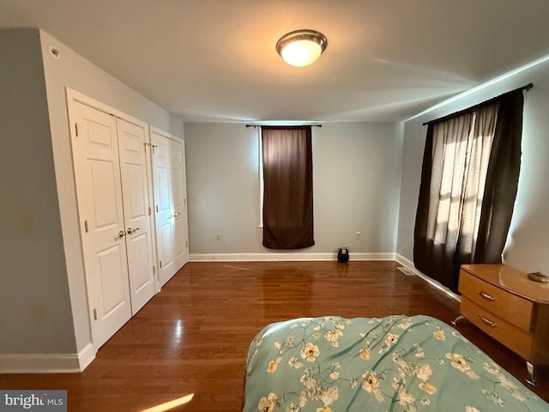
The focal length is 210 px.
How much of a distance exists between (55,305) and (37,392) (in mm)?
565

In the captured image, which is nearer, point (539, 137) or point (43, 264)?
point (43, 264)

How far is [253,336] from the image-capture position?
203 cm

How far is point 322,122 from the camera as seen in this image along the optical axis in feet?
12.1

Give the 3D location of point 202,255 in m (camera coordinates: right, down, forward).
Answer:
(-1.33, 0.91, 3.91)

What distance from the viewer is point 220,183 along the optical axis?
12.5 ft

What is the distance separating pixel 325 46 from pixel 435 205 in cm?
249

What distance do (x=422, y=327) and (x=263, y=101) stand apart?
2.66m

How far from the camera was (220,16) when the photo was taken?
50.0 inches

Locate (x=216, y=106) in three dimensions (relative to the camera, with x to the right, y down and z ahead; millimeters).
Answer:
(-763, -1317, 2783)

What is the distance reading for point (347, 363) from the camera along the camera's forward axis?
3.23 ft

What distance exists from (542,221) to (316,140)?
2.81 metres

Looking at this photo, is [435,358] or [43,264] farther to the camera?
[43,264]

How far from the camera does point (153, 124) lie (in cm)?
270

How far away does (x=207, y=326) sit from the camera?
217cm

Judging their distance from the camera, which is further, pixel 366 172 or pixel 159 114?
pixel 366 172

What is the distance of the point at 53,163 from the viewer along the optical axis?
1461 mm

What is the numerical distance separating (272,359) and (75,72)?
240cm

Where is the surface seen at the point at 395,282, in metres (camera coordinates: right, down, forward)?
(1.77, 1.12, 3.09)

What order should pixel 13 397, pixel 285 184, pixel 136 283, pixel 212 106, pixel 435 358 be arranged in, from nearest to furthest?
1. pixel 435 358
2. pixel 13 397
3. pixel 136 283
4. pixel 212 106
5. pixel 285 184

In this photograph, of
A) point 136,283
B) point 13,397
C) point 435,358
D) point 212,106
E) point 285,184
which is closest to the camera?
point 435,358

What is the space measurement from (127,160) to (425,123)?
385 cm

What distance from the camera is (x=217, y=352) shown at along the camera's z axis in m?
1.83
